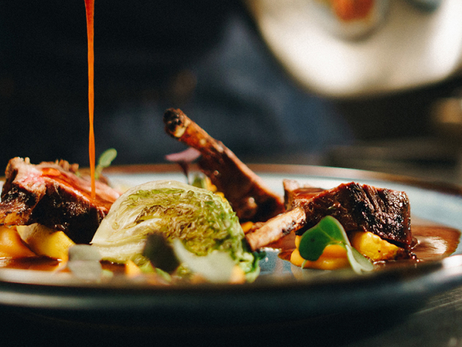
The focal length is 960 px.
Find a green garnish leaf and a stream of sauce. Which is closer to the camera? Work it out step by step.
Green garnish leaf: at (331, 237), depth ≈ 39.4 cm
Stream of sauce: at (91, 79), depth ≈ 44.9 cm
Compare the depths: 39.4 < 44.9
Answer: green garnish leaf
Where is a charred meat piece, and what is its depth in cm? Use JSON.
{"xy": [40, 201], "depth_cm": 42.8}
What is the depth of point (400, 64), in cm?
62.0
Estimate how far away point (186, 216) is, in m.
0.415
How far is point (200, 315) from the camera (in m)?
0.309
